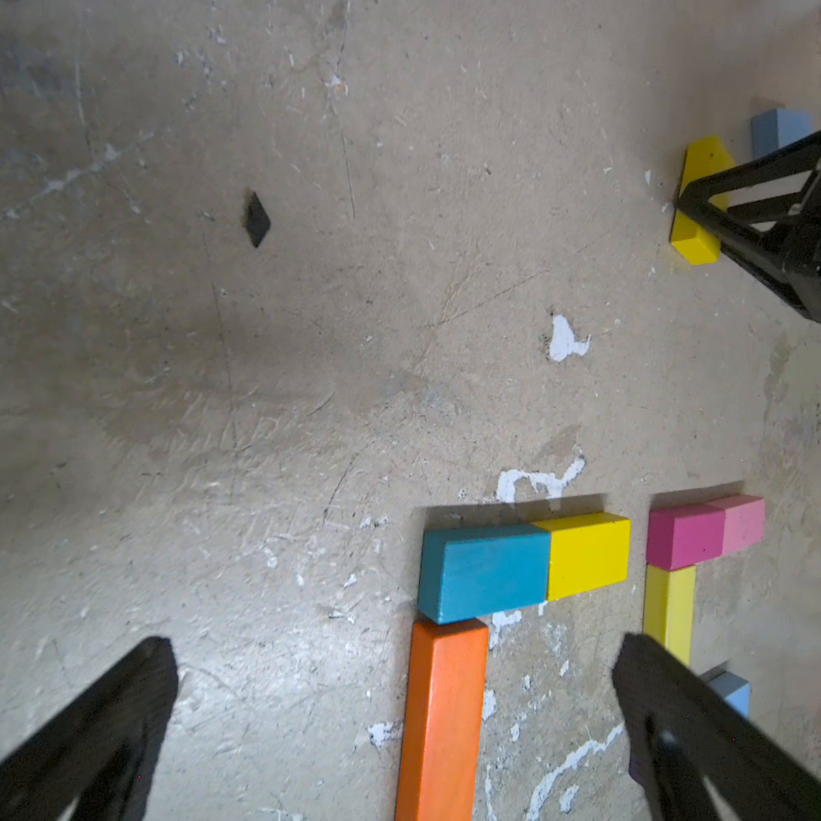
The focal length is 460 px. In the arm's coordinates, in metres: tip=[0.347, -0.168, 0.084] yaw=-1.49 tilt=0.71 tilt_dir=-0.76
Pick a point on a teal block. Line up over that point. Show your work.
Teal block: pixel (483, 566)
Spot straight below the gripper: (289, 560)
Offset right in the image ~ 0.074 m
Offset up in the image ~ -0.011 m
Image right, in the arm's axes = (cos(yaw), sin(yaw)) = (cos(-1.49), sin(-1.49)) = (0.081, -0.997)
Image up, in the arm's axes = (-sin(yaw), cos(yaw)) = (0.997, 0.081)
Move = offset right * image right + offset up * image up = 0.074 * (0.081, -0.997) + (-0.011) * (0.997, 0.081) = (-0.005, -0.075) m
Goal = tip + move = (0.347, -0.168) + (-0.005, -0.075) = (0.342, -0.243) m
Distance to move = sqrt((-0.005)**2 + (-0.075)**2) = 0.075 m
Lined up before moving (within 0.02 m)? 0.075 >= 0.02, so no
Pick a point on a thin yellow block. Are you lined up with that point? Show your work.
Thin yellow block: pixel (670, 585)
Spot straight below the gripper: (289, 560)
Offset right in the image ~ 0.218 m
Offset up in the image ~ -0.050 m
Image right, in the arm's axes = (cos(yaw), sin(yaw)) = (cos(-1.49), sin(-1.49)) = (0.081, -0.997)
Image up, in the arm's axes = (-sin(yaw), cos(yaw)) = (0.997, 0.081)
Move = offset right * image right + offset up * image up = 0.218 * (0.081, -0.997) + (-0.050) * (0.997, 0.081) = (-0.032, -0.221) m
Goal = tip + move = (0.347, -0.168) + (-0.032, -0.221) = (0.315, -0.389) m
Distance to move = sqrt((-0.032)**2 + (-0.221)**2) = 0.223 m
Lined up (within 0.02 m)? 0.223 >= 0.02, so no
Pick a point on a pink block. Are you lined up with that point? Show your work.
Pink block: pixel (683, 540)
Spot straight below the gripper: (289, 560)
Offset right in the image ~ 0.228 m
Offset up in the image ~ -0.026 m (measured parallel to the ground, though from here the point appears above the landing spot)
Image right, in the arm's axes = (cos(yaw), sin(yaw)) = (cos(-1.49), sin(-1.49)) = (0.081, -0.997)
Image up, in the arm's axes = (-sin(yaw), cos(yaw)) = (0.997, 0.081)
Move = offset right * image right + offset up * image up = 0.228 * (0.081, -0.997) + (-0.026) * (0.997, 0.081) = (-0.007, -0.229) m
Goal = tip + move = (0.347, -0.168) + (-0.007, -0.229) = (0.340, -0.397) m
Distance to move = sqrt((-0.007)**2 + (-0.229)**2) = 0.229 m
Lined up (within 0.02 m)? 0.229 >= 0.02, so no
